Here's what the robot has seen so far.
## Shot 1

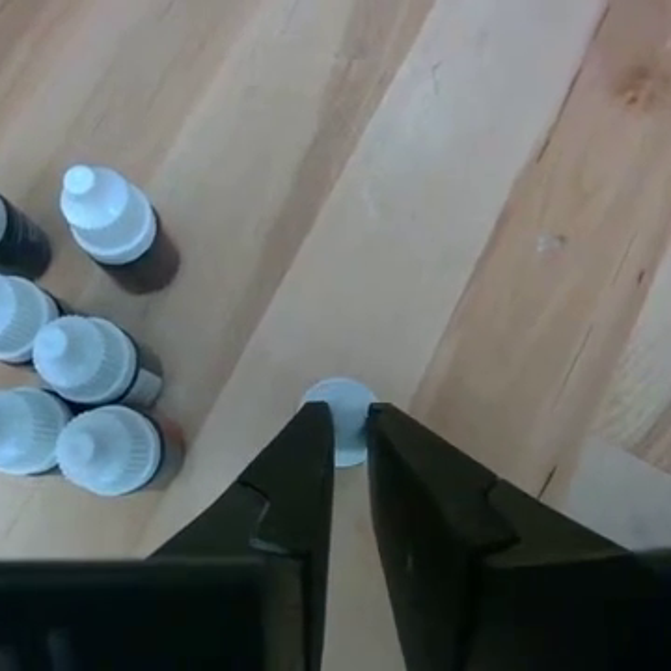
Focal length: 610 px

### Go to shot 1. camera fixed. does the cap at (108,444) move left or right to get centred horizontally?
Right

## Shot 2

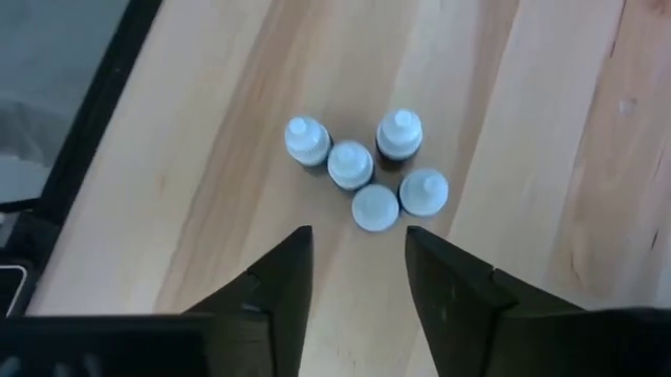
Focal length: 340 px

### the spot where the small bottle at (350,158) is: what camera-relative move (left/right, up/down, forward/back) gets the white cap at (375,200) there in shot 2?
Left: 0.9cm / up: 1.5cm / forward: 0.3cm

